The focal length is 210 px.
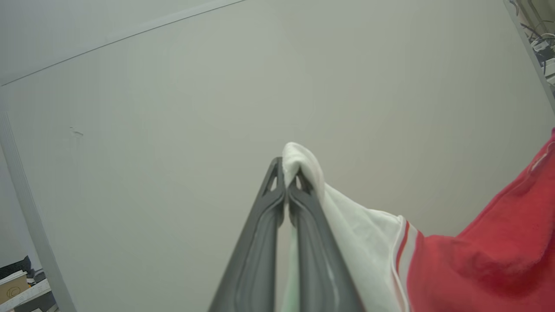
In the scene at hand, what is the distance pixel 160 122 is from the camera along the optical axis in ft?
1.30

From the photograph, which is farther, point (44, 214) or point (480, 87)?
point (480, 87)

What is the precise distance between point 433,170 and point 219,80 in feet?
1.49

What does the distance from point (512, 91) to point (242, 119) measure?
0.58 m

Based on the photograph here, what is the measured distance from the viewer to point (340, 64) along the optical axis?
0.41 metres

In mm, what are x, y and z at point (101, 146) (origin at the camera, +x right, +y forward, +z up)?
(-336, 392, 3)

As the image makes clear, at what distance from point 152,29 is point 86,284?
0.50 meters

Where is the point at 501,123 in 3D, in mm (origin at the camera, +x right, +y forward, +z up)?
(471, 428, 51)

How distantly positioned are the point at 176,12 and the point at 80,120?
282 millimetres

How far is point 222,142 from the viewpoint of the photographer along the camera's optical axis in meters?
0.40

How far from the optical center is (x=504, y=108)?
0.43m

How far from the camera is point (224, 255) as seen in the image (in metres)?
0.39

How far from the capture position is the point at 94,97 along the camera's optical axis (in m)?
0.40

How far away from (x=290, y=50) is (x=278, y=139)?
17.5 cm

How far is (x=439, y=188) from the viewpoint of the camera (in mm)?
413

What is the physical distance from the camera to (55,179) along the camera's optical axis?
0.39m

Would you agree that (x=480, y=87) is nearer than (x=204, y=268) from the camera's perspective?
No

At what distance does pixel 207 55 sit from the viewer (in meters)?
0.41

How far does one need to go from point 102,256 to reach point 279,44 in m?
0.52

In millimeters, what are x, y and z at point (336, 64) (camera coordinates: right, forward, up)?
(113, 413, 163)
